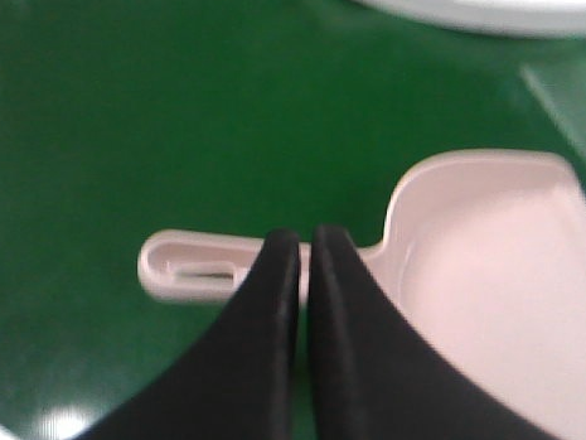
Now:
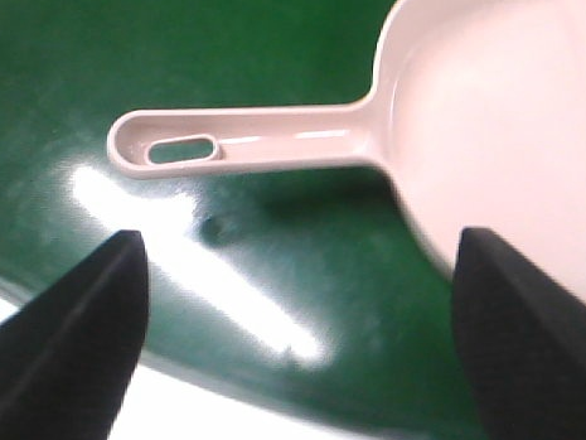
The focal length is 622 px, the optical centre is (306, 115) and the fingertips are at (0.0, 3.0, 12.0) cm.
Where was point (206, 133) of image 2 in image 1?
[229, 261]
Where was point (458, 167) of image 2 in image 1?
[468, 338]
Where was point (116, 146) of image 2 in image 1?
[149, 260]
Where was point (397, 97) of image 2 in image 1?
[408, 266]
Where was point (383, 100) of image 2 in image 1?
[394, 259]
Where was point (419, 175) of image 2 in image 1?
[432, 336]
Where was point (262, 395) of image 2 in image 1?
out of view
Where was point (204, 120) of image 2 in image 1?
[229, 251]
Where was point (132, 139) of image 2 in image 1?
[163, 259]
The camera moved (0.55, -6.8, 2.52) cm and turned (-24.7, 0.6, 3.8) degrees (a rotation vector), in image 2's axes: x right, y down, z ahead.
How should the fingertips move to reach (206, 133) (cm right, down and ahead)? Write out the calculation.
Same point in image 1: (229, 261)
Lens distortion: small
Without the rotation = (229, 261) rotated by (24.7, -0.6, -3.8) degrees = (224, -6)
Disparity in y = -6 - 133 = -139 px
Pixels from centre = -6 - 115 = -121 px
Depth = (focal length × move down - pixels from centre × move ahead) / disparity = (622 × (-6.8) - (-121) × 2.52) / (-139) = (-4229.6 - (-304.92)) / (-139) = -3924.68 / (-139) = 28.2 cm
Right of the camera = (x - centre x) × depth / focal length = (206 - 306) × 28.2 / 622 = -4.5 cm
Down from the camera = (y - centre y) × depth / focal length = (133 - 115) × 28.2 / 622 = 0.8 cm
Offset = (right, down, depth) - fingertips = (-4.5, 0.8, 28.2) - (0.0, 3.0, 12.0) = (-4.5, -2.2, 16.2) cm
Would closing now pinch that exact spot? no
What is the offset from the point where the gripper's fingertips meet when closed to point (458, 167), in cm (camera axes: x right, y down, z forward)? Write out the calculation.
Same point in image 1: (468, 338)
Lens distortion: small
Without the rotation = (468, 338) rotated by (24.7, -0.6, -3.8) degrees = (458, 51)
Disparity in y = 51 - 167 = -116 px
Pixels from centre = 51 - 115 = -64 px
Depth = (focal length × move down - pixels from centre × move ahead) / disparity = (622 × (-6.8) - (-64) × 2.52) / (-116) = (-4229.6 - (-161.28)) / (-116) = -4068.32 / (-116) = 35.1 cm
Right of the camera = (x - centre x) × depth / focal length = (458 - 306) × 35.1 / 622 = 8.6 cm
Down from the camera = (y - centre y) × depth / focal length = (167 - 115) × 35.1 / 622 = 2.9 cm
Offset = (right, down, depth) - fingertips = (8.6, 2.9, 35.1) - (0.0, 3.0, 12.0) = (8.6, -0.1, 23.1) cm
Would closing now pinch that exact spot? no
